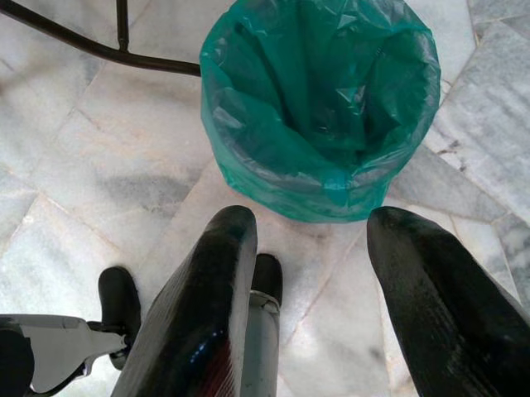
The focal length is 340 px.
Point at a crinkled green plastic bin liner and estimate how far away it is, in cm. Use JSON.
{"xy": [322, 107], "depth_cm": 55.5}
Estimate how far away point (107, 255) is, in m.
0.663
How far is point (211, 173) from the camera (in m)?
0.666
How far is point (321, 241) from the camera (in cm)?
63.8
